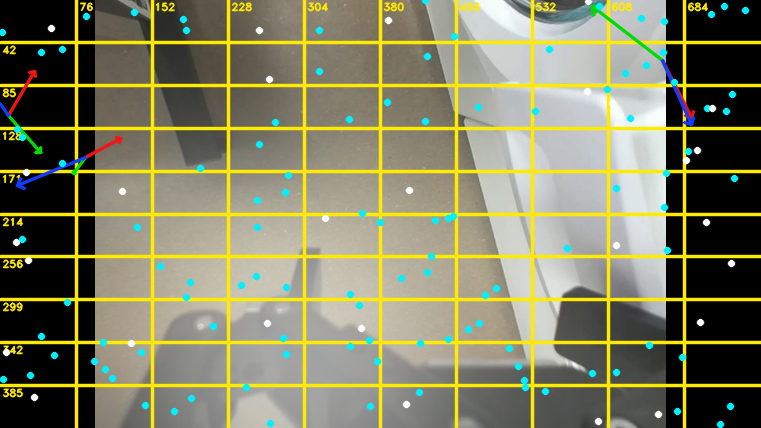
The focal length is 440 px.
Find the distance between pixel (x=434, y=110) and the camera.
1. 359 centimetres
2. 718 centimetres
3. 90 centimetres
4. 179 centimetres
3
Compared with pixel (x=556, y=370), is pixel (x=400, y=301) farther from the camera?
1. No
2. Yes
2
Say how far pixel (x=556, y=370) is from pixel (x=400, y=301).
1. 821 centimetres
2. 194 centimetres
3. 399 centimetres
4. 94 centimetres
4
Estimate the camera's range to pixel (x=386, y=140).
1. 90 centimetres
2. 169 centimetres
1
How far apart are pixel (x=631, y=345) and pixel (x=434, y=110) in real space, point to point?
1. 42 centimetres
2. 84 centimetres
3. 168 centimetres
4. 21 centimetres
2
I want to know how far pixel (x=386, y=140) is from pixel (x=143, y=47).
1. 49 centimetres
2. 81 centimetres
1
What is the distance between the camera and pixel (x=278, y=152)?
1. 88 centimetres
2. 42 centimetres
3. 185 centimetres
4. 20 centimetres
1
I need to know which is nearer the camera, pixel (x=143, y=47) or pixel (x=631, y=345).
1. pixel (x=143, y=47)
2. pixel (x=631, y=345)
2
